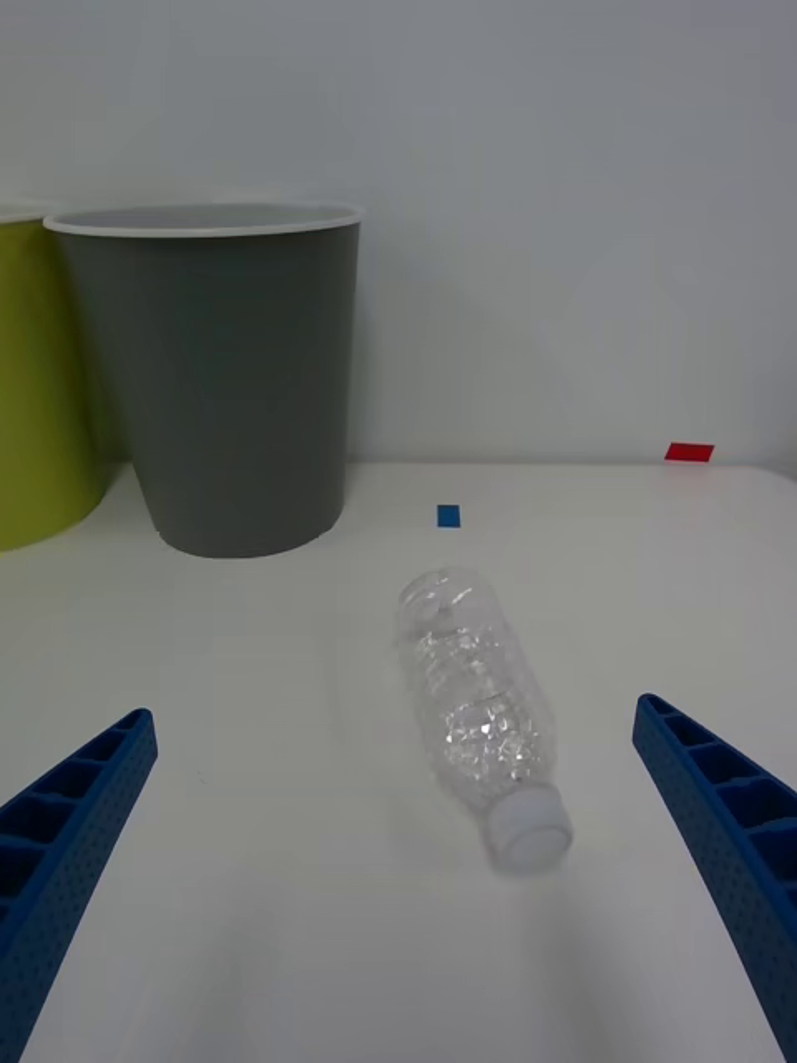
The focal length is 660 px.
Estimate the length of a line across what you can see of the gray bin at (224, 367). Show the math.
True span ≈ 28.0 cm
Edges: (203, 206), (203, 555)
Apparent span = 555 − 206 = 349 px
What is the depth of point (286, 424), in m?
0.445
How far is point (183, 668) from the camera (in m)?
0.391
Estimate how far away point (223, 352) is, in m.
0.399
